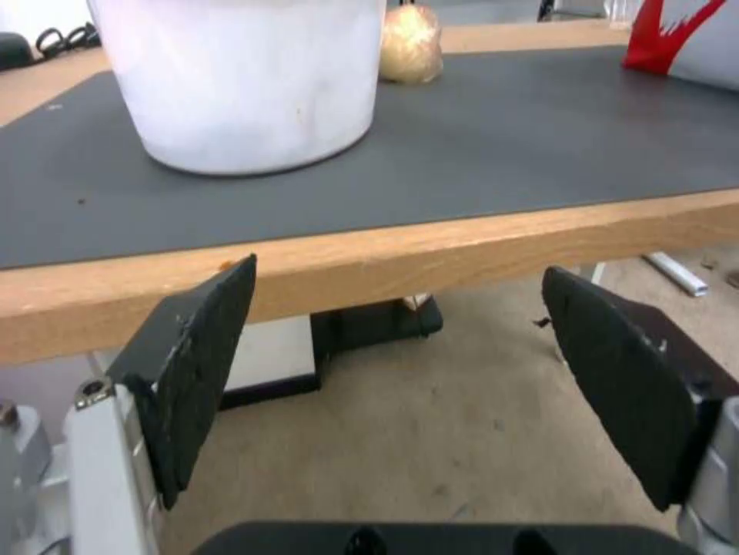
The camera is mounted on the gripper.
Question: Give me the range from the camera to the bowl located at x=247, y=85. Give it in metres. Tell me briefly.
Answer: The bowl located at x=247, y=85 appears at a camera distance of 0.210 metres.

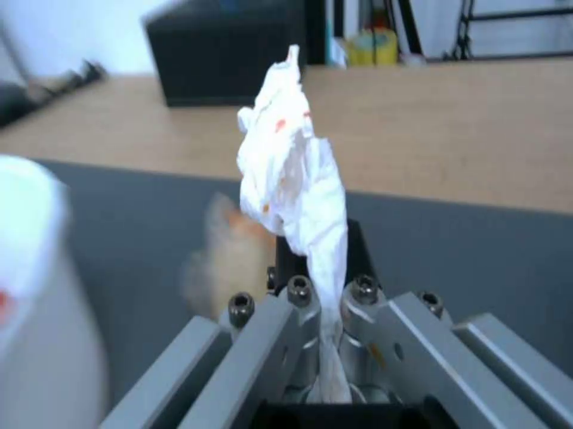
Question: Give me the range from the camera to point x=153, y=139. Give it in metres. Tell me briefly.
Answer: Point x=153, y=139 appears at a camera distance of 0.395 metres.

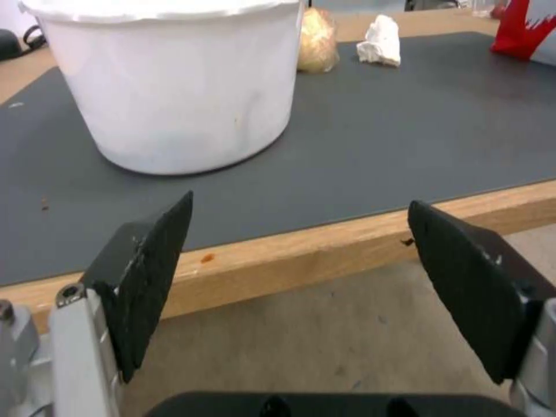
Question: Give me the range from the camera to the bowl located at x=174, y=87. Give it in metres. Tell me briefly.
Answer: The bowl located at x=174, y=87 appears at a camera distance of 0.174 metres.

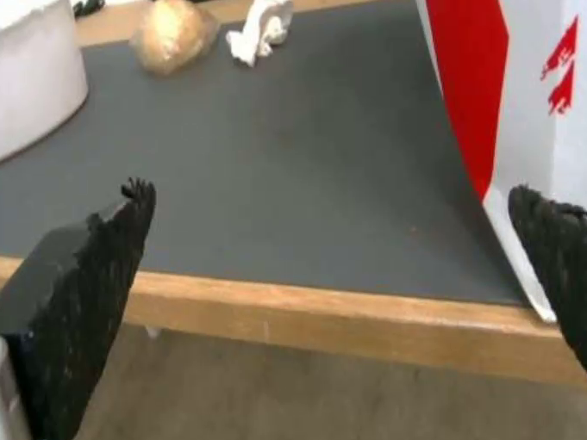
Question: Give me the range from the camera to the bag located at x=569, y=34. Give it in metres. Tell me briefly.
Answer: The bag located at x=569, y=34 appears at a camera distance of 0.135 metres.

